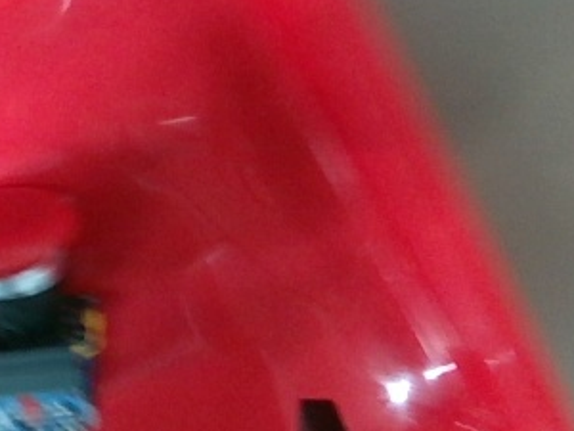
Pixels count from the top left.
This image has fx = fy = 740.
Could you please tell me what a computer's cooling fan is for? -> It moves air through the computer to carry heat away from its parts.
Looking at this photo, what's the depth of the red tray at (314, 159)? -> approx. 23.1 centimeters
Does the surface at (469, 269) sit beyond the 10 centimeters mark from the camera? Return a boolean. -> true
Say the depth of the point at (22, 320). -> approx. 20.2 centimeters
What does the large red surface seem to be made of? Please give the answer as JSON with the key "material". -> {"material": "glossy plastic"}
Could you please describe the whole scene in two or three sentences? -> A shiny red surface, which looks like the inside of a tray or bin, fills most of this blurry view. At the left edge is part of an object with a rounded red top, a white band, a black section and a grey and blue patterned lower part. A plain grey area lies to the right, and a small dark shape pokes in at the bottom.
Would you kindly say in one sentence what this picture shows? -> It is a blurry close-up of a shiny red tray-like surface, with a partly visible multicoloured object on the left and a grey area on the right.
